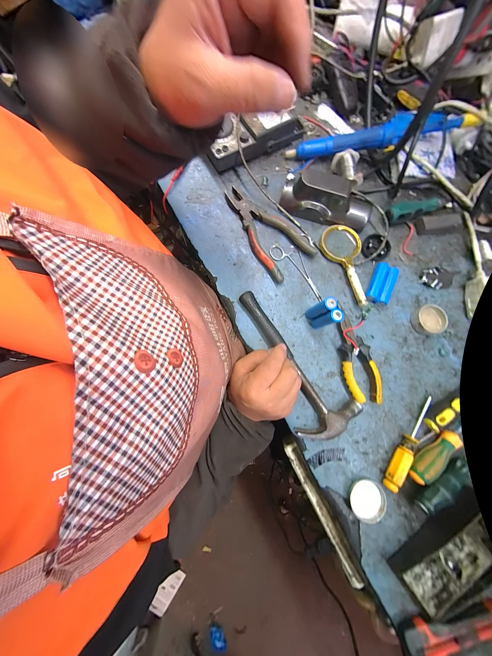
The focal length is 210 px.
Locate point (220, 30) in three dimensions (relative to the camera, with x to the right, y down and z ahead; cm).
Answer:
(-1.6, -19.0, 13.4)

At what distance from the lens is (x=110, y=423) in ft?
0.428

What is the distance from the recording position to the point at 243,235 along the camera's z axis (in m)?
0.375

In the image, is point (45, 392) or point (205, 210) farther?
point (205, 210)

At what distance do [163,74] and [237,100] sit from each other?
0.206 feet

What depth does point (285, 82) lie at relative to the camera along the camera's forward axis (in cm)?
14.0

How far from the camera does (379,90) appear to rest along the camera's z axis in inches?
16.31

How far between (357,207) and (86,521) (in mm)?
505

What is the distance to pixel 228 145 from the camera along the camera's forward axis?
1.201 ft

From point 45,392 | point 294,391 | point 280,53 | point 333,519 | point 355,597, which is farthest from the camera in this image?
point 355,597

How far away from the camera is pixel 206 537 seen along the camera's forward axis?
1012mm

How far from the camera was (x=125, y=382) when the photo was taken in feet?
0.446

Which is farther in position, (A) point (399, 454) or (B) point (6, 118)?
(A) point (399, 454)

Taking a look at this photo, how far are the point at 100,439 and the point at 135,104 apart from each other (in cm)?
24.9

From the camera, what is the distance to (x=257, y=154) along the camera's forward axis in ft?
1.312

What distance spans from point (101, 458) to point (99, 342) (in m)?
0.070

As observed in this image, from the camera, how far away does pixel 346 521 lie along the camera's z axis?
0.296m

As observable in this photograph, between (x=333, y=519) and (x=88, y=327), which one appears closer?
(x=88, y=327)

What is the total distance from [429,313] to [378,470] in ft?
0.853

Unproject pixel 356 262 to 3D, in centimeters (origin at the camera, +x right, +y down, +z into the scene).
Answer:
(19.5, -11.5, 36.9)

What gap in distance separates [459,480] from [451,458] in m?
0.026

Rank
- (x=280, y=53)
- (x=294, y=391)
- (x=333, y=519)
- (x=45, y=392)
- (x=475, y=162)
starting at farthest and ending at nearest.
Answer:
(x=475, y=162) → (x=333, y=519) → (x=294, y=391) → (x=280, y=53) → (x=45, y=392)

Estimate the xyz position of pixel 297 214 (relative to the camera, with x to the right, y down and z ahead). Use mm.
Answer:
(95, -208, 386)
